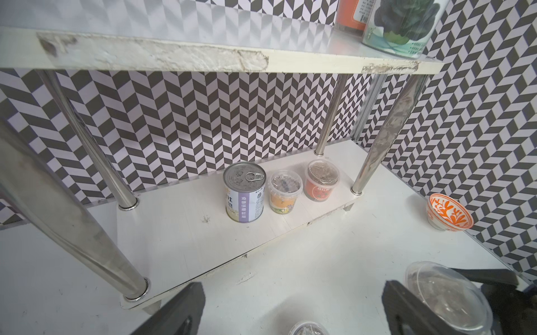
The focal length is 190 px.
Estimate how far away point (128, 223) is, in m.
0.32
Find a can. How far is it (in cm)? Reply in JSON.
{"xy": [245, 176], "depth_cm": 33.2}
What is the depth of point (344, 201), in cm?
45.1
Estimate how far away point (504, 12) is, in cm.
43.9
